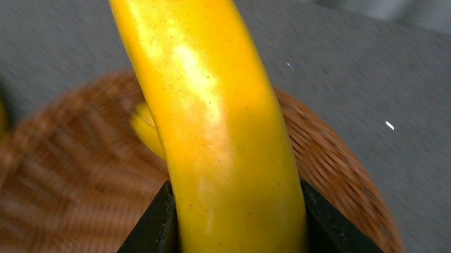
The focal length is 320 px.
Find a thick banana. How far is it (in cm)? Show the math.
Pixel: (196, 63)
Opposite edges: (154, 122), (274, 94)
Apparent size = √((274 - 154)² + (122 - 94)²) = 123 px
Actual size ≈ 3.2 cm
Distance = focal length · actual size / apparent size = 320 · 3.2 / 123 = 8.3 cm
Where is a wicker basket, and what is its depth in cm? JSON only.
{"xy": [63, 190], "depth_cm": 21.9}
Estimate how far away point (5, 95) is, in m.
0.308
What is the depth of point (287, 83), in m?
0.331
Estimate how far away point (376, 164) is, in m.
0.291
